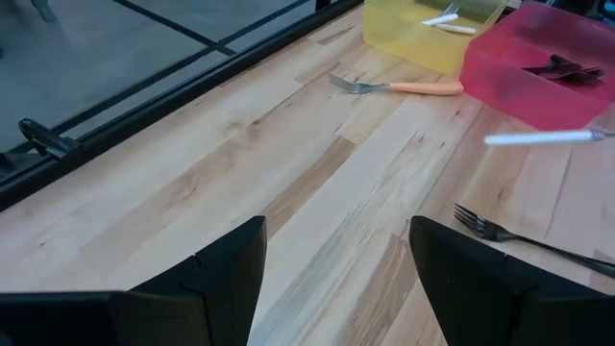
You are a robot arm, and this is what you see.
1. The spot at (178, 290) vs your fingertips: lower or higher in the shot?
Lower.
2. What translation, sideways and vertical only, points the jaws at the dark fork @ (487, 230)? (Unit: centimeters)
17.2 centimeters right, 10.6 centimeters down.
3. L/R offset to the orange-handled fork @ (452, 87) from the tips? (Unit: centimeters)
19.9 centimeters right.
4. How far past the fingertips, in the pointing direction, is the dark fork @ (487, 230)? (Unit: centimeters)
18.5 centimeters.
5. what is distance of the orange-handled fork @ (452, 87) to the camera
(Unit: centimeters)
46.2 centimeters.
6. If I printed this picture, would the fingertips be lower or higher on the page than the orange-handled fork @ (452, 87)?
Lower.
